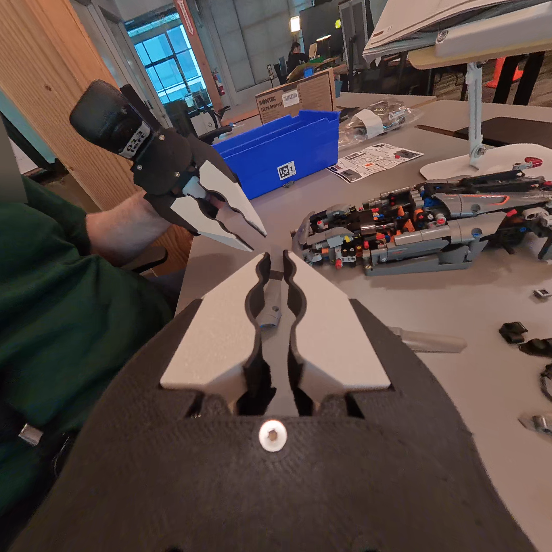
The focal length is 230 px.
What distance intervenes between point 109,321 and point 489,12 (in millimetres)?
520

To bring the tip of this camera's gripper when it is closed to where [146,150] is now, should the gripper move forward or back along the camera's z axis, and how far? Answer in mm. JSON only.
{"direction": "forward", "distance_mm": 99}

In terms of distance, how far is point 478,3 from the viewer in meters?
0.24

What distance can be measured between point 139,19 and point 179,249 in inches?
258.17

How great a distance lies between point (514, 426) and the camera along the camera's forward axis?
14.8cm

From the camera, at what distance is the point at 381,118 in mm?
582

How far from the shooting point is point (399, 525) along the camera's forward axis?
3.8 centimetres

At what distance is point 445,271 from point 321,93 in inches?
34.59

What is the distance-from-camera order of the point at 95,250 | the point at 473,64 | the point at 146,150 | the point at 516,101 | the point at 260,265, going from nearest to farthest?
the point at 260,265 → the point at 146,150 → the point at 473,64 → the point at 95,250 → the point at 516,101

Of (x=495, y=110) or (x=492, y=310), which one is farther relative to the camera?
(x=495, y=110)

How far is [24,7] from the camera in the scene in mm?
428

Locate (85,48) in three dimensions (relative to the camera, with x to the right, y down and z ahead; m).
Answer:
(-0.443, -0.529, 0.538)

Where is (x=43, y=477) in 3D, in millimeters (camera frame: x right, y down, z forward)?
(-169, 147, 169)

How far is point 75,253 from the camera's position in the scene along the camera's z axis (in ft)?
0.90

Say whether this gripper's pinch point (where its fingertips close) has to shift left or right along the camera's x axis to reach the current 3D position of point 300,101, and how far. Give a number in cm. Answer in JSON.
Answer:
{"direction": "right", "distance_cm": 8.9}

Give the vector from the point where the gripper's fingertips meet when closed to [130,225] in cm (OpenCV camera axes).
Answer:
(-22.0, -6.1, 19.7)

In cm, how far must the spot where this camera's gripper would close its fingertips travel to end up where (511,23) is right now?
32.4

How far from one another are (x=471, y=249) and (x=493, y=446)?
16.6 cm

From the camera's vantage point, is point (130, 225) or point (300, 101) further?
point (300, 101)

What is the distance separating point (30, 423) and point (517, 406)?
34.2cm

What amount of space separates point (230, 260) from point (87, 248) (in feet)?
0.72

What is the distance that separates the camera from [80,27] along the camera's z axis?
54.7 centimetres

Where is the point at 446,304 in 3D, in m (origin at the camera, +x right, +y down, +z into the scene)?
(0.163, 0.027, 0.221)

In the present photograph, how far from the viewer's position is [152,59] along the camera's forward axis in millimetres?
4905

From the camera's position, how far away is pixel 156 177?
0.829 feet

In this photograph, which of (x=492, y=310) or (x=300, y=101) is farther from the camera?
(x=300, y=101)

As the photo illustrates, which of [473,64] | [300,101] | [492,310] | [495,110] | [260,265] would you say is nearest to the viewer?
[260,265]
